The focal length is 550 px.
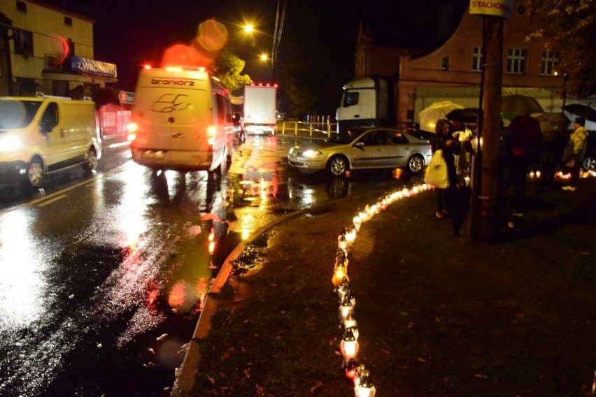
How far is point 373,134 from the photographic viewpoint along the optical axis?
16.7 m

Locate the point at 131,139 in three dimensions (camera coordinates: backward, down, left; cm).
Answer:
(-1284, -139, 393)

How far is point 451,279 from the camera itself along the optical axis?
621 cm

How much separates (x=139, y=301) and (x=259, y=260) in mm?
1842

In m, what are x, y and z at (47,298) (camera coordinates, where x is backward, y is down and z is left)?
(-5.95, 1.10, 2.74)

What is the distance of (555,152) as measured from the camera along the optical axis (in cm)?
1312

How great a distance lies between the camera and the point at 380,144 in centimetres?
1670

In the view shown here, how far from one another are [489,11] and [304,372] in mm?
5322

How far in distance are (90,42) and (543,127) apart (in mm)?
37711

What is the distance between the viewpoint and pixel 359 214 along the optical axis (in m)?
9.34

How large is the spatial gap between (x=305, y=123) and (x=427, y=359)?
1888 inches

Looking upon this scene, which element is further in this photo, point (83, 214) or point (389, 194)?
point (389, 194)

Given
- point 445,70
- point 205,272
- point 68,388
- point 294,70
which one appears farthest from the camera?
point 294,70

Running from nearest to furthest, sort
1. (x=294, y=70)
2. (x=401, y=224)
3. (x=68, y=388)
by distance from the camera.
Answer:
(x=68, y=388) → (x=401, y=224) → (x=294, y=70)

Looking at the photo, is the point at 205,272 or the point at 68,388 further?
the point at 205,272

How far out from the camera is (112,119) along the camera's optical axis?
35.4 m

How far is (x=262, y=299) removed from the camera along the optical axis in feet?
18.9

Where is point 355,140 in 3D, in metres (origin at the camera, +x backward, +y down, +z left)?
(-16.52, -1.77, -1.75)

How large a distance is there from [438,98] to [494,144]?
23.2 metres

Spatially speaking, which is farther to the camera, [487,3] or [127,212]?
[127,212]

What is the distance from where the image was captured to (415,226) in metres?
8.94

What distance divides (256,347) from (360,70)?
48.6 m

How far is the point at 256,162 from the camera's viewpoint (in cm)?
2000
